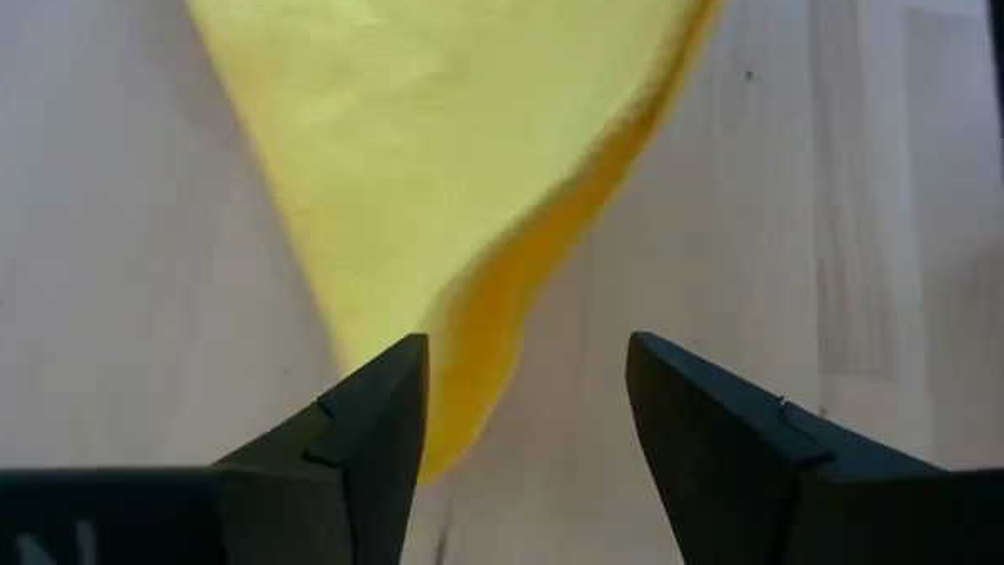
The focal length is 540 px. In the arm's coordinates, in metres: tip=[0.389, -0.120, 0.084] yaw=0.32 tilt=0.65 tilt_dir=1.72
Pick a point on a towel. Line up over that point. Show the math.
Towel: pixel (456, 415)
Where the gripper would land: (472, 394)
Gap right in the picture ≈ -0.006 m
Gap up in the picture ≈ -0.008 m
Picture right, in the arm's axes = (cos(yaw), sin(yaw)) = (cos(0.32), sin(0.32)) = (0.949, 0.315)
Picture up, in the arm's axes = (-sin(yaw), cos(yaw)) = (-0.315, 0.949)
Move = gap right · picture right + gap up · picture up = -0.006 · (0.949, 0.315) + (-0.008) · (-0.315, 0.949) = (-0.003, -0.009) m
Goal = tip + move = (0.389, -0.120) + (-0.003, -0.009) = (0.386, -0.129) m
Distance to move = √((-0.003)² + (-0.009)²) = 0.009 m
Already lined up (within 0.02 m)? 0.009 < 0.02, so yes
